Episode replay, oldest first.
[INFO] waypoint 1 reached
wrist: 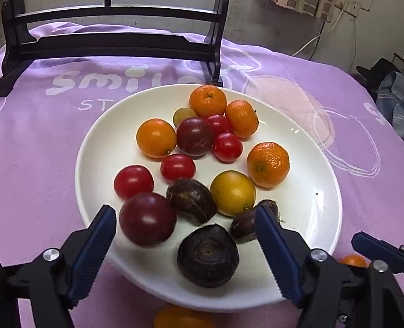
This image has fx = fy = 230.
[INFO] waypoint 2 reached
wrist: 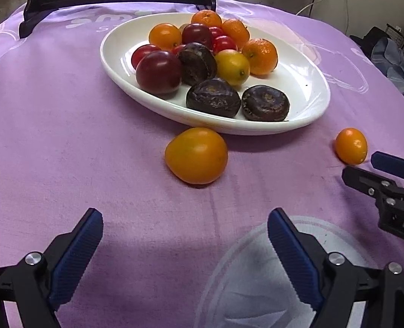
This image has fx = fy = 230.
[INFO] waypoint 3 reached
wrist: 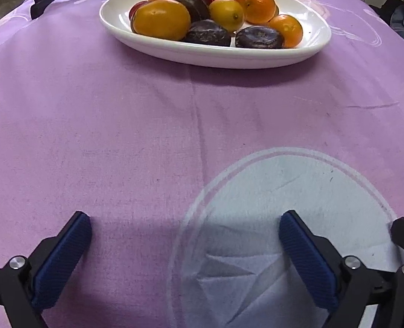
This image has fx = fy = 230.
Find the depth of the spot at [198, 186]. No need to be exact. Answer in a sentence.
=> The distance from the camera to the spot at [198, 186] comes out to 5 inches.
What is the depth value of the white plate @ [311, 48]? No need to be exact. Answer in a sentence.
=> From the viewpoint of this photo, the white plate @ [311, 48] is 6 inches away.
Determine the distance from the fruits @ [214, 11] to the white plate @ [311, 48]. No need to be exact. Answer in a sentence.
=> The distance separating the fruits @ [214, 11] and the white plate @ [311, 48] is roughly 4 inches.
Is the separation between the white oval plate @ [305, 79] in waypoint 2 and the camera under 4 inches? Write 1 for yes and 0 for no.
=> 0
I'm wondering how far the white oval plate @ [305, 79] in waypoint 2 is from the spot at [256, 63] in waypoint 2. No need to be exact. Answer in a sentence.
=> The 3D distance between the spot at [256, 63] in waypoint 2 and the white oval plate @ [305, 79] in waypoint 2 comes to 3 inches.
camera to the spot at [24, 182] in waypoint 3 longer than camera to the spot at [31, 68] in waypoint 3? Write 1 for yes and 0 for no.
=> 0
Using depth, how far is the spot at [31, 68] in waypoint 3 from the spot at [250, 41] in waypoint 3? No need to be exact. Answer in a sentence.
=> The estimated distance from the spot at [250, 41] in waypoint 3 to the spot at [31, 68] in waypoint 3 is 9 inches.
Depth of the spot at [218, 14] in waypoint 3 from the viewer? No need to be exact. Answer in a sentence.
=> Along the camera's viewing axis, the spot at [218, 14] in waypoint 3 is 7 inches out.
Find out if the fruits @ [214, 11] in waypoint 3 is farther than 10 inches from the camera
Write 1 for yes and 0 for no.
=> 0
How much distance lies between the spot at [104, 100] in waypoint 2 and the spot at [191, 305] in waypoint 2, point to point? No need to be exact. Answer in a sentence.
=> In the real scene, the spot at [104, 100] in waypoint 2 and the spot at [191, 305] in waypoint 2 are separated by 7 inches, point to point.
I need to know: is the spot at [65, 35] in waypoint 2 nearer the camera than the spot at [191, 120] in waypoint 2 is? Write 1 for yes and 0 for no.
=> 0
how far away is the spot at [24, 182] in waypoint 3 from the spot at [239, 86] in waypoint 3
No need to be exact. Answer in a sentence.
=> The actual distance between the spot at [239, 86] in waypoint 3 and the spot at [24, 182] in waypoint 3 is close to 7 inches.
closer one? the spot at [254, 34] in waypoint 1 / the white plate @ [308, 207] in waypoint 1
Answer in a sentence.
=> Depth-wise, of the spot at [254, 34] in waypoint 1 and the white plate @ [308, 207] in waypoint 1, the nearer is the white plate @ [308, 207] in waypoint 1.
